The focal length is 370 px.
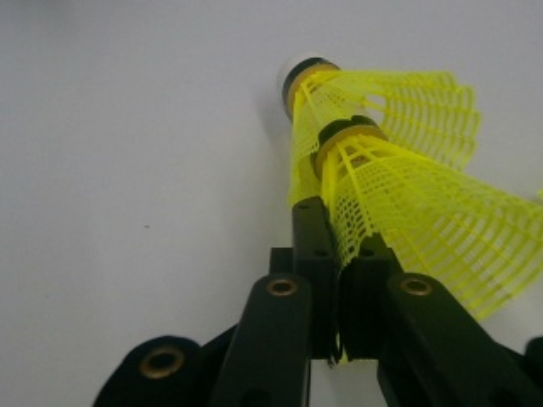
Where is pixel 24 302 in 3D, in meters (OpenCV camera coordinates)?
(-0.077, 0.031, 0.120)

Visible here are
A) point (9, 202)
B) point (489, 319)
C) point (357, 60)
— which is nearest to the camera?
point (489, 319)

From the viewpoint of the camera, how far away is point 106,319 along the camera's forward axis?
0.387 feet

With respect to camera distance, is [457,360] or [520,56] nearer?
[457,360]

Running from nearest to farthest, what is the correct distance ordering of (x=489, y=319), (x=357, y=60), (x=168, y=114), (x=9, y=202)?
(x=489, y=319) < (x=9, y=202) < (x=168, y=114) < (x=357, y=60)

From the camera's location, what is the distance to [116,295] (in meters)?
0.122

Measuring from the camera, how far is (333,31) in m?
0.200

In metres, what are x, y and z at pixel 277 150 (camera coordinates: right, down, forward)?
(0.003, -0.022, 0.156)

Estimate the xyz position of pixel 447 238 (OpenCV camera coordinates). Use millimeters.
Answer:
(56, 11, 113)

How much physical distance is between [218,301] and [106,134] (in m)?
0.085

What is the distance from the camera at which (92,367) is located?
4.37 inches

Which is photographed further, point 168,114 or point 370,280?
point 168,114

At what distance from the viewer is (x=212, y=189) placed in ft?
0.472

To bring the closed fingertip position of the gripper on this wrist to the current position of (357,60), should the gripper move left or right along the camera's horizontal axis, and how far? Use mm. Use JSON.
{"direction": "right", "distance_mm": 28}

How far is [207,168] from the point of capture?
0.488 ft

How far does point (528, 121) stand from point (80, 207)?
20.2 cm

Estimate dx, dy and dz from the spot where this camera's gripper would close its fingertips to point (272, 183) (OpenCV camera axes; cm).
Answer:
(-1.6, -1.4, 3.5)

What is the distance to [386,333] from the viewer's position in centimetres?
7.3

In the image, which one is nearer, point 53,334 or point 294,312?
point 294,312

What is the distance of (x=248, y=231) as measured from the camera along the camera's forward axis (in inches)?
5.33

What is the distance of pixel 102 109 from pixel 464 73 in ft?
0.583

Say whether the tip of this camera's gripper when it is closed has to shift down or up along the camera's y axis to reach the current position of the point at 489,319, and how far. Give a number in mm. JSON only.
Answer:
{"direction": "down", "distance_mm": 29}

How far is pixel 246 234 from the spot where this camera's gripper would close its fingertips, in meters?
0.034

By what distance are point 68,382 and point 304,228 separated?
0.083 m

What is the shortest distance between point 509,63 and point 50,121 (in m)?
0.230

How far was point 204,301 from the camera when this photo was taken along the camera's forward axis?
0.400 feet
